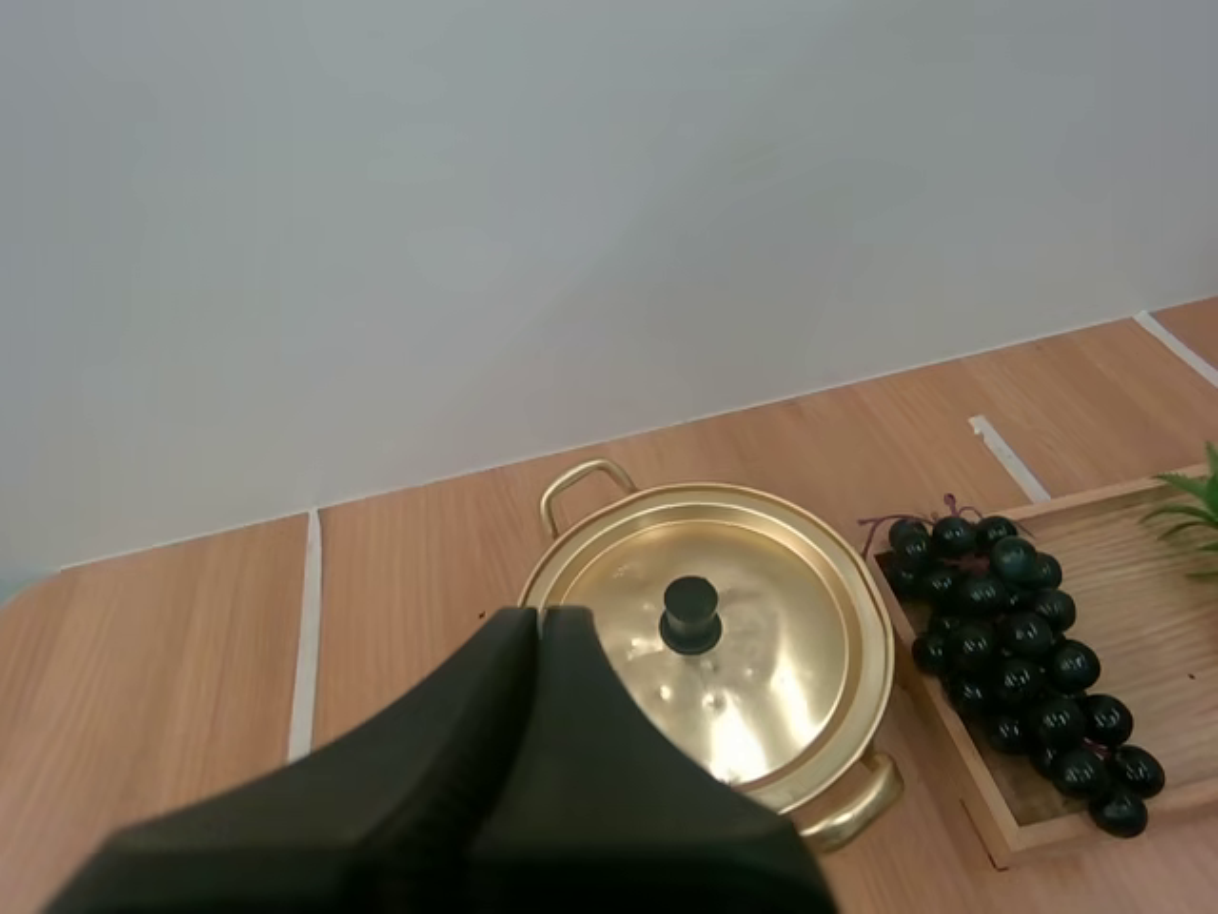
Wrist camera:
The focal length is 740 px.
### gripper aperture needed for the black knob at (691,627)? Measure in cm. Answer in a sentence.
The black knob at (691,627) measures 2.3cm across.

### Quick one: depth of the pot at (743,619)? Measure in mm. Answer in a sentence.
The camera sees the pot at (743,619) at a depth of 331mm.

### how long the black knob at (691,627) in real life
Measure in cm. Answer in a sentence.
A ruler laid along the black knob at (691,627) would read about 3.3cm.

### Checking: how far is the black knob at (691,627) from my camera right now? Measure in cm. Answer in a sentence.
The camera is separated from the black knob at (691,627) by 30.9cm.

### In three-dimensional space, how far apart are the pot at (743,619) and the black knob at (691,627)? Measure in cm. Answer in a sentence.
Measured point to point, the pot at (743,619) and the black knob at (691,627) are 3.4cm apart.

